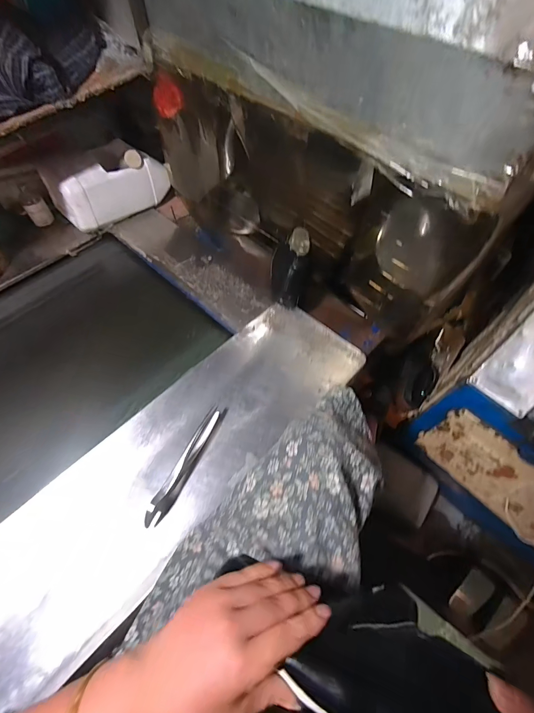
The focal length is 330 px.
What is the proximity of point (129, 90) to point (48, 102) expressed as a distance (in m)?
0.304

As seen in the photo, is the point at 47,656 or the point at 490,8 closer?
the point at 490,8

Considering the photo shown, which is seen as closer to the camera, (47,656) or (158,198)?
(47,656)

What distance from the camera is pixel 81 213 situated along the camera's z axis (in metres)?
0.775

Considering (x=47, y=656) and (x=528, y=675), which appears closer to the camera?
(x=47, y=656)

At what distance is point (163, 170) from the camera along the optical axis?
0.852 meters

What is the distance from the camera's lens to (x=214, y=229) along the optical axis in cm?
90.1

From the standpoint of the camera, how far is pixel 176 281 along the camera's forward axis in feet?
2.400

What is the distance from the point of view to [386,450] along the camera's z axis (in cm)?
113.9

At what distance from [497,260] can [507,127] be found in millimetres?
1281

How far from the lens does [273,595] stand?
0.926 feet

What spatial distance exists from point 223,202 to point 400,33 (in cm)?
55.4

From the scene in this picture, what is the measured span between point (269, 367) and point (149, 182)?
1.982 feet

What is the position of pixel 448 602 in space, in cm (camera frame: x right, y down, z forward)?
(55.5, 75.3, 100.3)

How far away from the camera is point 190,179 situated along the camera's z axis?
871 millimetres

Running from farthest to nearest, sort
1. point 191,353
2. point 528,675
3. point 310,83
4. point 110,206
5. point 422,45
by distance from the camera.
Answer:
1. point 528,675
2. point 110,206
3. point 191,353
4. point 310,83
5. point 422,45

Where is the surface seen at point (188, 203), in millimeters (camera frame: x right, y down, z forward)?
(-221, -431, 923)

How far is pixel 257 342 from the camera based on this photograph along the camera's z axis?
25.26 inches

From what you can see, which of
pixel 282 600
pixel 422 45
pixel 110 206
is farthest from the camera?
pixel 110 206

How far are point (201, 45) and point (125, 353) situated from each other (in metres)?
0.658

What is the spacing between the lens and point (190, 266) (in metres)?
0.763

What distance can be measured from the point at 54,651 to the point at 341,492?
0.411 metres

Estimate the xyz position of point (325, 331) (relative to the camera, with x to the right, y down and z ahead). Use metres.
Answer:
(0.118, -0.049, 0.655)
